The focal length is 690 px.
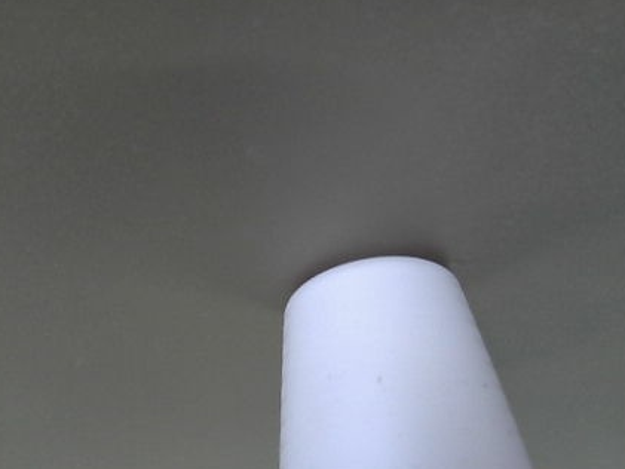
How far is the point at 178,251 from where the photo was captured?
0.189 meters

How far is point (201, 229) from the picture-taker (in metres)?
0.181

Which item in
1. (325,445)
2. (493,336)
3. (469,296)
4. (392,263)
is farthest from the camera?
(493,336)

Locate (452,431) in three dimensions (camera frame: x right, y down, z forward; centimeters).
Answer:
(3.4, 4.8, 16.8)

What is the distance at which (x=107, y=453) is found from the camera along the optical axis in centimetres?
34.9

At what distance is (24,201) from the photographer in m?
0.161

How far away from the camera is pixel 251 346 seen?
0.254 metres

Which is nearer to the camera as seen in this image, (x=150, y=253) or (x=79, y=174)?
(x=79, y=174)

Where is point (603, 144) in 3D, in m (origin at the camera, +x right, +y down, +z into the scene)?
(0.072, -0.022, 0.172)

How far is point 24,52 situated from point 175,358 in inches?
5.89

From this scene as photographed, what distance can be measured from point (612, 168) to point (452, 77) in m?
0.064

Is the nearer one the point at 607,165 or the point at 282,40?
the point at 282,40

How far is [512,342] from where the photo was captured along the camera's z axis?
0.285m

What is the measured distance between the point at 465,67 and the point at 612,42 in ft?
0.099

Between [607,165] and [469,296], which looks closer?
[607,165]

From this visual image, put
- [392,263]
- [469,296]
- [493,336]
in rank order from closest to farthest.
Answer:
[392,263]
[469,296]
[493,336]

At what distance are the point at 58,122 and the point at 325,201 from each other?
0.067 metres

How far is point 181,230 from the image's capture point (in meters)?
0.180

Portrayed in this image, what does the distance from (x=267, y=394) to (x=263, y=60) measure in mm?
198

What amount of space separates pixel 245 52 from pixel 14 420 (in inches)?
8.82

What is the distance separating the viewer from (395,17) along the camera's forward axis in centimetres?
12.9

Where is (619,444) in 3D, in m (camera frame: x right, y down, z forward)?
(0.230, 0.157, 0.509)

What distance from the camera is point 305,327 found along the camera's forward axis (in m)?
0.200
